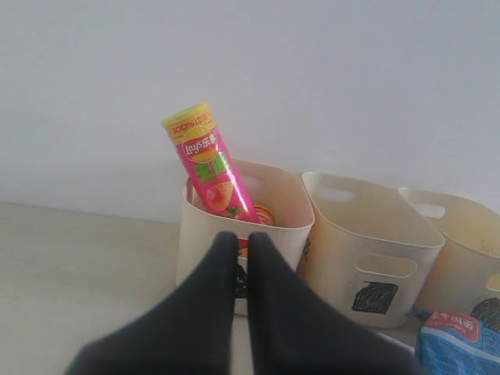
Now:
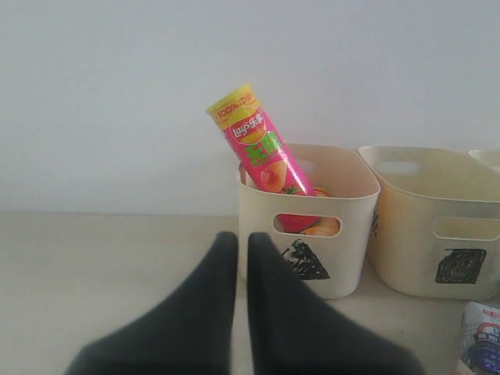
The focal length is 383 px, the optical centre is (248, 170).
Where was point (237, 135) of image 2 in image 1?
[188, 152]
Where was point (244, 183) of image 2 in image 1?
[189, 200]
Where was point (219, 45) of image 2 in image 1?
[182, 57]
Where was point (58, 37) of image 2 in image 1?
[15, 22]
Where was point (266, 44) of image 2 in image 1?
[228, 64]
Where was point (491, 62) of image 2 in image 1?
[427, 112]
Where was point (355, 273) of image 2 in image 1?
hidden
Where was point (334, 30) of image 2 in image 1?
[294, 62]
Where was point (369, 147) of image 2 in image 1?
[312, 173]
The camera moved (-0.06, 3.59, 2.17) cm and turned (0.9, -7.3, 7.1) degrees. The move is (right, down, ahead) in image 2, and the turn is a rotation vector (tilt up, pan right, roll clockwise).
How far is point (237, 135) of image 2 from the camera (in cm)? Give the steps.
In image 1: (188, 152)
Lens distortion: small
Corrected for the turn = (188, 152) rotated by (-0.9, 7.3, -7.1) degrees = (236, 163)
Disparity in y = 163 - 135 = 28 px
Pixels from centre = 163 - 170 = -7 px
Depth = (focal length · move down - pixels from centre · move ahead) / disparity = (383 · 3.59 - (-7) · 2.17) / 28 = (1374.97 - (-15.19)) / 28 = 1390.16 / 28 = 49.6 cm
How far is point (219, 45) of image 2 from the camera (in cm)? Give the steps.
In image 1: (182, 57)
Lens distortion: small
Corrected for the turn = (182, 57) rotated by (-0.9, 7.3, -7.1) degrees = (219, 71)
Disparity in y = 71 - 45 = 26 px
Pixels from centre = 71 - 170 = -99 px
Depth = (focal length · move down - pixels from centre · move ahead) / disparity = (383 · 3.59 - (-99) · 2.17) / 26 = (1374.97 - (-214.83)) / 26 = 1589.8 / 26 = 61.1 cm
